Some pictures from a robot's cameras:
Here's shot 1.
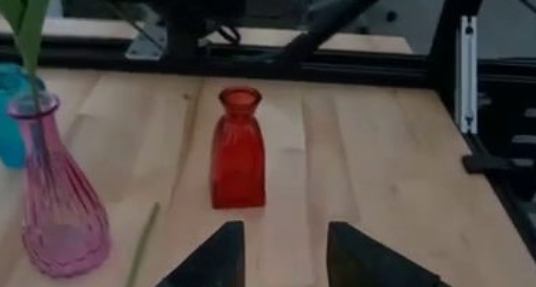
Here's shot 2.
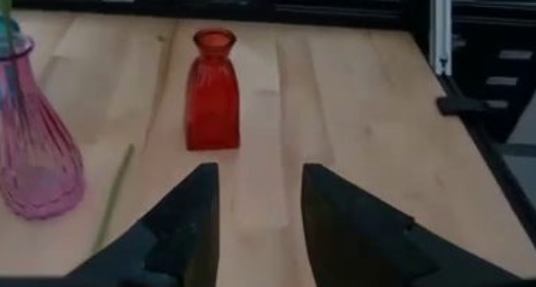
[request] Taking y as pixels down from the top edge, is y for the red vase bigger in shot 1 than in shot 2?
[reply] yes
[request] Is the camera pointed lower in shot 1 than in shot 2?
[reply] no
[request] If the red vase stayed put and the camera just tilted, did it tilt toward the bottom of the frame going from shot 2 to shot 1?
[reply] no
